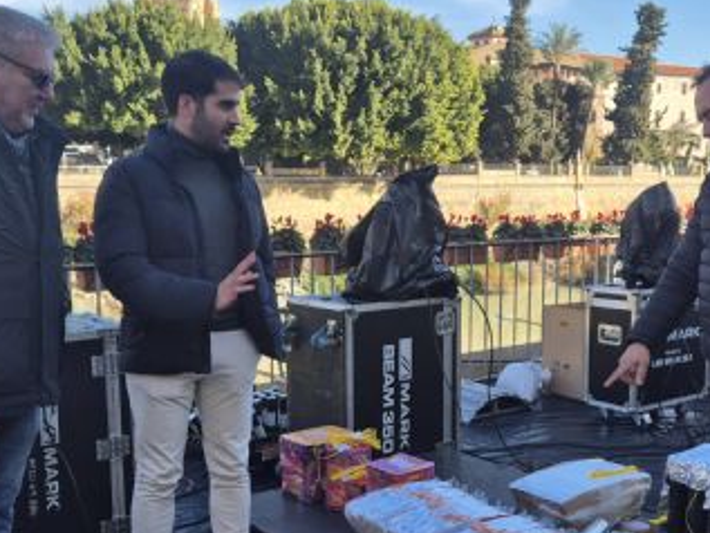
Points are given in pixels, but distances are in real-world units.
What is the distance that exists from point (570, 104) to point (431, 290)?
48770mm

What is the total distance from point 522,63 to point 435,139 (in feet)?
40.9

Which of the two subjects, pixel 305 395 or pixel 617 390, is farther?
pixel 617 390

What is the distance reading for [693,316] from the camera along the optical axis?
18.6ft

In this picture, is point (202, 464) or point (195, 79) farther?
point (202, 464)

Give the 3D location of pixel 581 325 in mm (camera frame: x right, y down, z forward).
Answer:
(1588, 417, 5927)

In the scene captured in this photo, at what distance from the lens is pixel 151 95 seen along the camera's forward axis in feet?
114

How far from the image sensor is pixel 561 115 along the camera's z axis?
4992cm

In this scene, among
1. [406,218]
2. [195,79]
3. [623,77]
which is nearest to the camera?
[195,79]

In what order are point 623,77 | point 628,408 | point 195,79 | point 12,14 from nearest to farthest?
1. point 12,14
2. point 195,79
3. point 628,408
4. point 623,77

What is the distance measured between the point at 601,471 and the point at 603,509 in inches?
6.8

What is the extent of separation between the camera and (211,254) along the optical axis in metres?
2.77

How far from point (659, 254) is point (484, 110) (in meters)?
42.9

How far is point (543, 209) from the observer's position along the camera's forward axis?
42.5 metres

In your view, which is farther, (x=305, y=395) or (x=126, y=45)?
(x=126, y=45)

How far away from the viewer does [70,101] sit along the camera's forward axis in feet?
115

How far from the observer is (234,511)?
2.91 metres

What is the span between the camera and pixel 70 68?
34.5m

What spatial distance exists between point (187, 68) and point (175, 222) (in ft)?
1.60

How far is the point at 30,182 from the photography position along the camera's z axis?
7.60 ft

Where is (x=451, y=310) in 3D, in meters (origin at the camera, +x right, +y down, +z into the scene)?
(0.52, 0.24, 4.60)

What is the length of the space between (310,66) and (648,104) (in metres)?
28.0

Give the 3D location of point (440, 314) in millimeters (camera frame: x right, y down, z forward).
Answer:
(459, 260, 4578)
